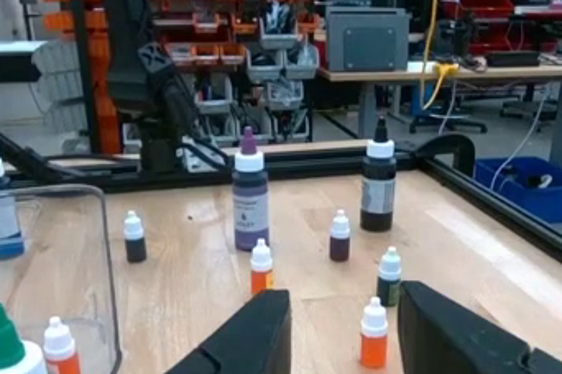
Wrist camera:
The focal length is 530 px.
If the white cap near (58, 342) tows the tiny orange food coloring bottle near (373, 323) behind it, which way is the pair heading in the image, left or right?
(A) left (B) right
(A)
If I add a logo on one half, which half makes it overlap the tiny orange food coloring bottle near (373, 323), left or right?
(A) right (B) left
(A)
